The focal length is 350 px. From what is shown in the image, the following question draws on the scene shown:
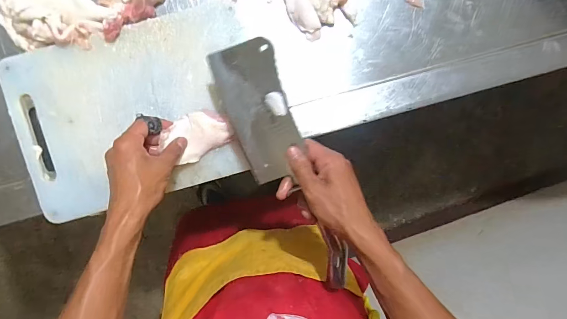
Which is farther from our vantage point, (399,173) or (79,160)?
(399,173)

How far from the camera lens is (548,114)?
3.551ft

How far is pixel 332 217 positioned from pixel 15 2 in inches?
19.25

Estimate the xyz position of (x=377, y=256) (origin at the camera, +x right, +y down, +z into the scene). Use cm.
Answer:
(10.2, 10.4, 37.4)

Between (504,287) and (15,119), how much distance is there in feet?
4.116

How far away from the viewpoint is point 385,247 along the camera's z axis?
378 millimetres

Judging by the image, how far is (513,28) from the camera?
0.517 m

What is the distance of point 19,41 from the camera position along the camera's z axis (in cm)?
47.2

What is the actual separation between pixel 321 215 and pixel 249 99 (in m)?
0.166

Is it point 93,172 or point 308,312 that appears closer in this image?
point 308,312

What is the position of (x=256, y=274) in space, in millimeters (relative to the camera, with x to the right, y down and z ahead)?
(-37, 159, 477)

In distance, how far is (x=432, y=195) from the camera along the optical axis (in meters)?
1.262

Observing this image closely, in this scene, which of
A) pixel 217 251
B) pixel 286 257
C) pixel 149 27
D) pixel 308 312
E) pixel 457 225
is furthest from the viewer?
pixel 457 225

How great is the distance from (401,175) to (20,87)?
44.20 inches

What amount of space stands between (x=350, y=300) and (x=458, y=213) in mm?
959

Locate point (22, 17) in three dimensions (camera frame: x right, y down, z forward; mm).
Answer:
(-339, -185, 450)

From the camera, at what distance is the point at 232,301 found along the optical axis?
0.447m

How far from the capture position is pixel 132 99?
48.3 cm

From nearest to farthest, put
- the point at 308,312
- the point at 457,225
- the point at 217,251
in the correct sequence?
the point at 308,312 → the point at 217,251 → the point at 457,225

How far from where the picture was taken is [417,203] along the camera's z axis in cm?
126.6

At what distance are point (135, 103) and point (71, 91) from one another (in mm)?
87

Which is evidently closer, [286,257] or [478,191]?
[286,257]

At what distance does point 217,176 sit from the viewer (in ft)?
1.617
